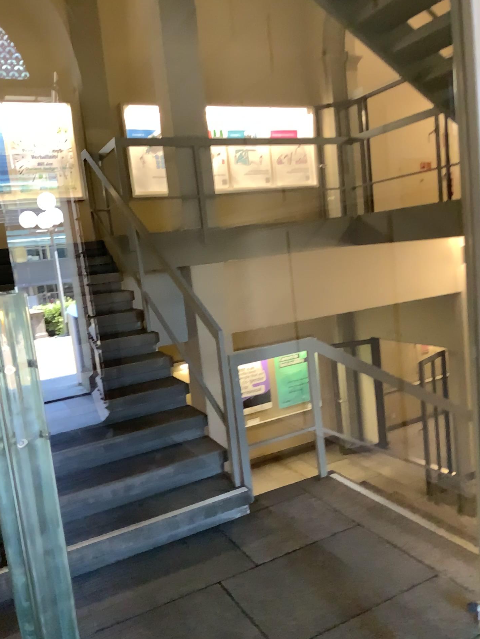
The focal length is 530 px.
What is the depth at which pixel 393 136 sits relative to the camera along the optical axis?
2.60 meters

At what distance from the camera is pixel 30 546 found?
0.96 m

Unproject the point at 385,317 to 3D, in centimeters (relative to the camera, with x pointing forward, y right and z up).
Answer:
(287, 78, 1)

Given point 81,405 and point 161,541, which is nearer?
point 161,541

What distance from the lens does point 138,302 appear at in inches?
176

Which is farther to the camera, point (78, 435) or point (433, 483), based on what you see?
point (78, 435)

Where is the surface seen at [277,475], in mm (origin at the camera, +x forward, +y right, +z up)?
(3623, 253, -1057)

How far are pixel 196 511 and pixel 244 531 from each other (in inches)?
11.5

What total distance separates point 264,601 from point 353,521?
2.74ft

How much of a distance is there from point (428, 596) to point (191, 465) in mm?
1571

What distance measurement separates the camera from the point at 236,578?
2.58m

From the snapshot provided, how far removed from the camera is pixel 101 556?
2784 millimetres

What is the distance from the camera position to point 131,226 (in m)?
4.33

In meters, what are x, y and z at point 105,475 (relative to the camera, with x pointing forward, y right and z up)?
(3.19, -0.80, -0.93)

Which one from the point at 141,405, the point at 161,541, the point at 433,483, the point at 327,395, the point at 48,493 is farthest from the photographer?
the point at 141,405

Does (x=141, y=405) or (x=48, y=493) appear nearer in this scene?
(x=48, y=493)

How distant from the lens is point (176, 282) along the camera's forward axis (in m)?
3.55

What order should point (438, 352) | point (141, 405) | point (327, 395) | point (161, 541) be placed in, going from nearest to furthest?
point (438, 352)
point (161, 541)
point (327, 395)
point (141, 405)

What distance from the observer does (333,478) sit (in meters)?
3.47

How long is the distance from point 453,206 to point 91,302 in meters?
3.27

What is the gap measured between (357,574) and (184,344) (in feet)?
5.94

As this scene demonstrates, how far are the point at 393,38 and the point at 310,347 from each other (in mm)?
1741

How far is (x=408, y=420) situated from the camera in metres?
2.81
